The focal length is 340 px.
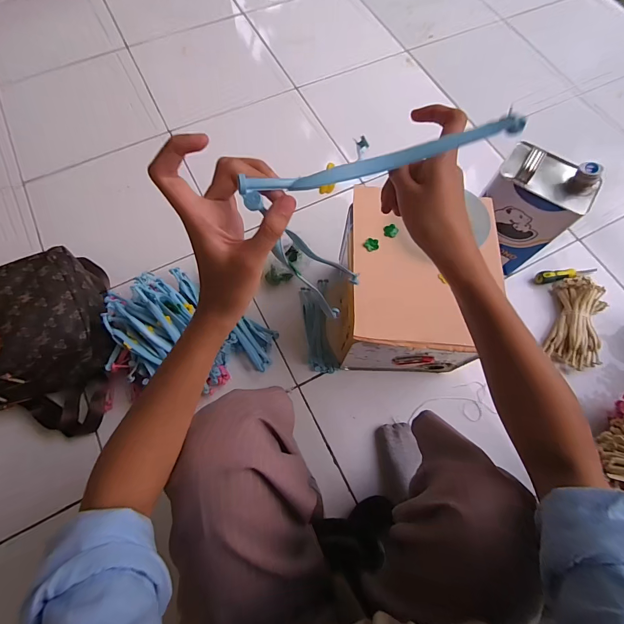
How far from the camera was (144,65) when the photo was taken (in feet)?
3.290

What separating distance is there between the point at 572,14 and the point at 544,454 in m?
1.564

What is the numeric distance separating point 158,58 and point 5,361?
956mm

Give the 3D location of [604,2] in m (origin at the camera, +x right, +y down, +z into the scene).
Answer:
(0.950, -1.007, 1.094)

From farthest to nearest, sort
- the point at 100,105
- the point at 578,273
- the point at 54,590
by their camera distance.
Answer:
1. the point at 100,105
2. the point at 578,273
3. the point at 54,590

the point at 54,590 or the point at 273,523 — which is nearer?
the point at 54,590

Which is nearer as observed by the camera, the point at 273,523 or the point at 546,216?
the point at 273,523

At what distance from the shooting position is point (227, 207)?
252 mm

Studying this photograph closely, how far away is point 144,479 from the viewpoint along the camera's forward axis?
28.1cm

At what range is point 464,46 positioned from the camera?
44.43 inches

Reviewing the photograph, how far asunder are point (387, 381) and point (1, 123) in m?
1.208

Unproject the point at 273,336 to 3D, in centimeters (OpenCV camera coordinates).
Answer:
(-8.4, 5.3, 73.6)

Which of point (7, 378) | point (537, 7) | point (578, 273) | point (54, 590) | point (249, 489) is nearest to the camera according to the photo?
point (54, 590)

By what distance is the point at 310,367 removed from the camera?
27.87 inches

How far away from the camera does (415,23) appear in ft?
3.764

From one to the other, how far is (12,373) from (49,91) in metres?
0.861

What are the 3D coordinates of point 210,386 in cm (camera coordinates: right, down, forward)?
(-20.3, 14.9, 67.3)

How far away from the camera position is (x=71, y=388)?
2.133 feet

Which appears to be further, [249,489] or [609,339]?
[609,339]

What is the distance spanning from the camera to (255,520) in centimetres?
31.3

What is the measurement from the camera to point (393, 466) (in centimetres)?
61.5

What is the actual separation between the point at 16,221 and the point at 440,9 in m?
1.474

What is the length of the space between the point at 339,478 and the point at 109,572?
1.568 ft
